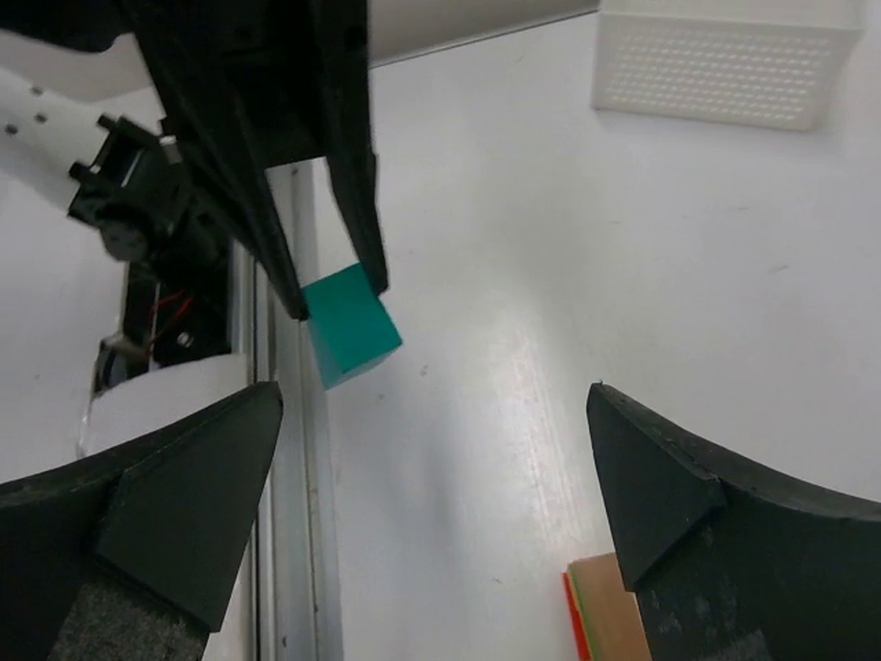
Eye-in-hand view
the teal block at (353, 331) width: 0.027m
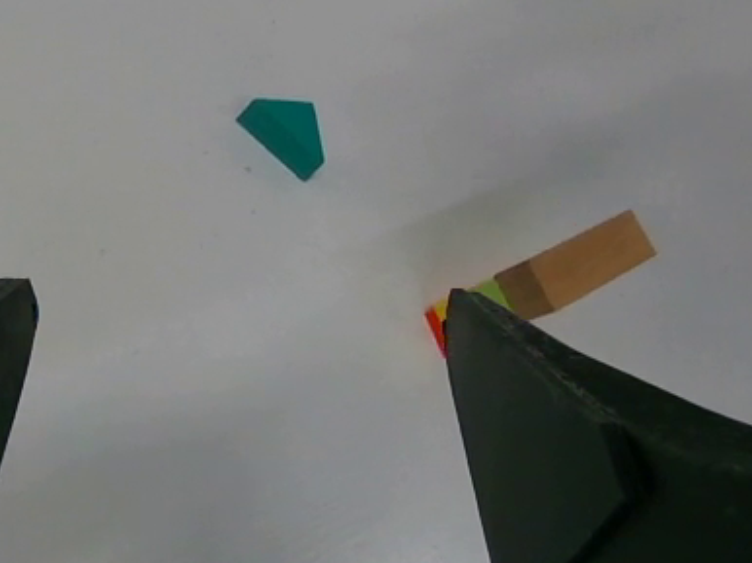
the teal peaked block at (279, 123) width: 0.043m
